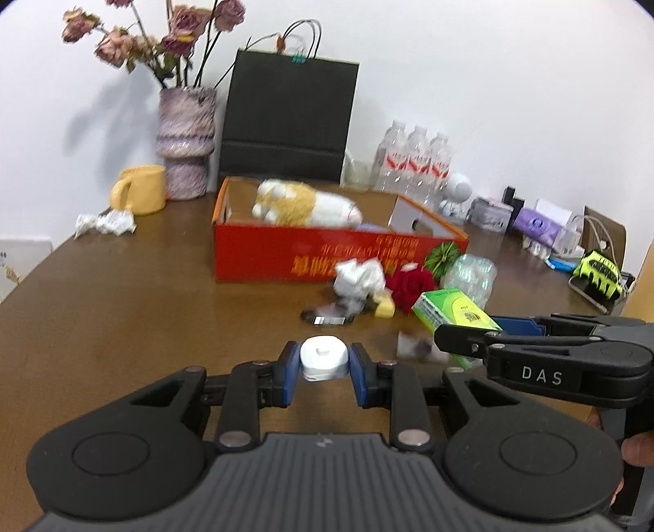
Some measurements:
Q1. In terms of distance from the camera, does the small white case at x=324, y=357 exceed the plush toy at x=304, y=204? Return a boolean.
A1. False

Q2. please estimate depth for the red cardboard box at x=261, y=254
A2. Around 0.321 metres

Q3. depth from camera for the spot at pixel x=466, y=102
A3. Around 0.675 metres

